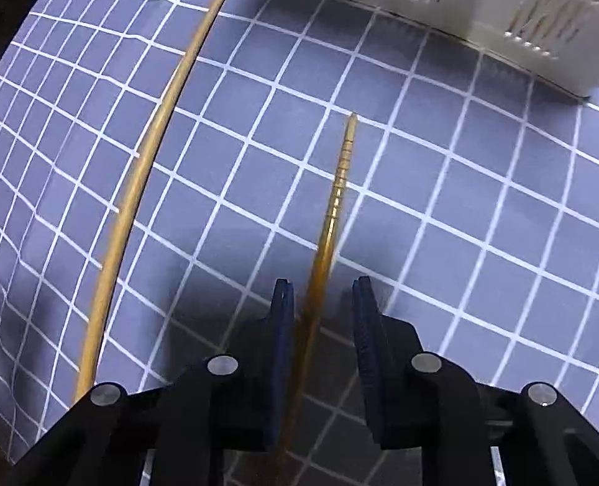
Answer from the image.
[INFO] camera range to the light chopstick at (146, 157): 165mm
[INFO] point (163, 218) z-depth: 160mm
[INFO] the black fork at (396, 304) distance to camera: no black fork visible
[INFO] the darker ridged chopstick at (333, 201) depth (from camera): 145mm
